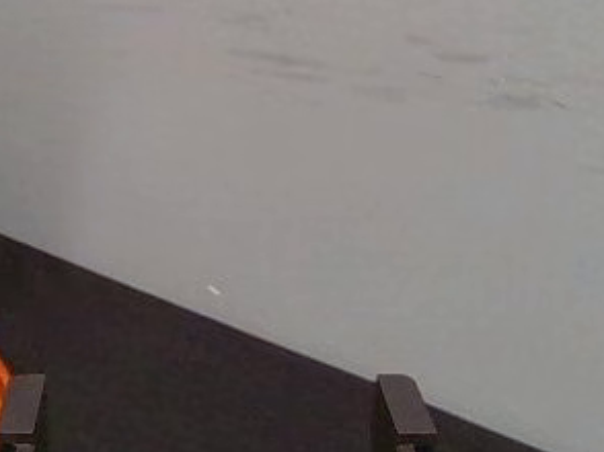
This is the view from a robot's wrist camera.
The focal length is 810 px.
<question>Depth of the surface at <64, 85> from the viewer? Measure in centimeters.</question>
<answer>About 50.6 cm</answer>
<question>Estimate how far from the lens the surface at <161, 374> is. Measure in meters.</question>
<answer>About 0.436 m</answer>
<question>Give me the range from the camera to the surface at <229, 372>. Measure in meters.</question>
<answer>About 0.449 m</answer>
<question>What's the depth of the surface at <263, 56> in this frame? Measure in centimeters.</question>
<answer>About 44.5 cm</answer>
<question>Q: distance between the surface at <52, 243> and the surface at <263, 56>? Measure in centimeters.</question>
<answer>About 21.1 cm</answer>
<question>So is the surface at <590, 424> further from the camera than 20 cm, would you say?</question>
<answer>Yes</answer>
